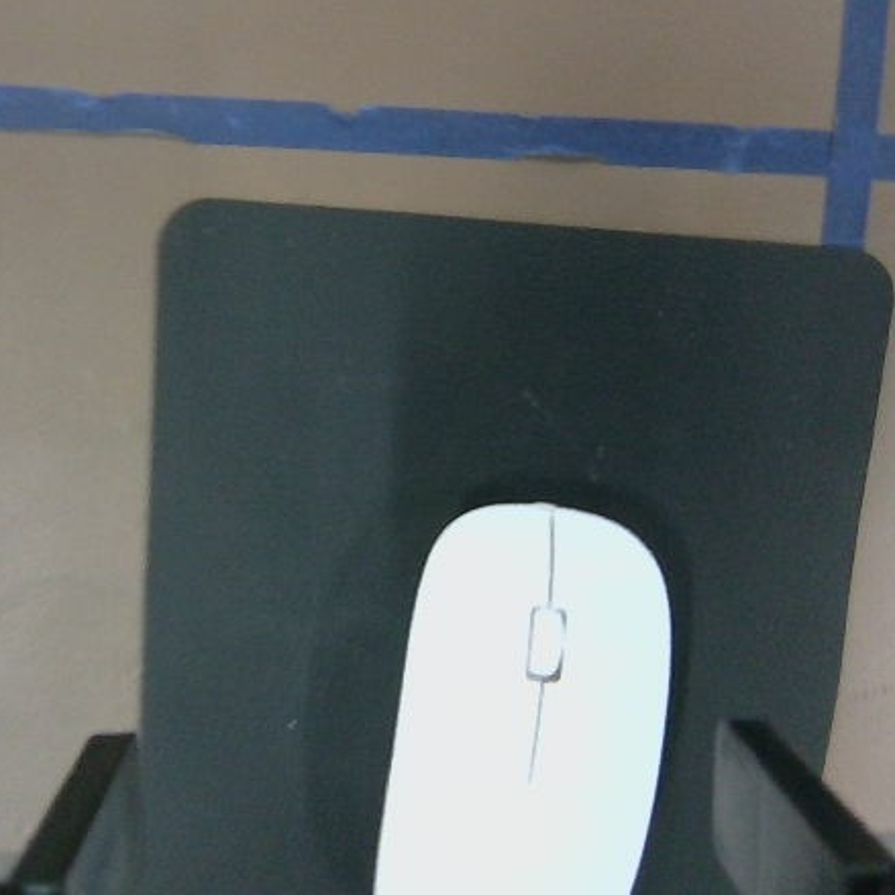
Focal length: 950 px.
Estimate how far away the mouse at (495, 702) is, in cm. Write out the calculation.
Actual span ≈ 5.7 cm
Edge pixels: (401, 690), (664, 726)
Span in the image = √((664 − 401)² + (726 − 690)²) = 265 px
Distance = focal length × actual span ÷ span in the image = 950 × 5.7 ÷ 265 = 20.4 cm
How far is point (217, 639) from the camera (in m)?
0.220
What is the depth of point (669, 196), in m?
0.207
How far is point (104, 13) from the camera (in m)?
0.198
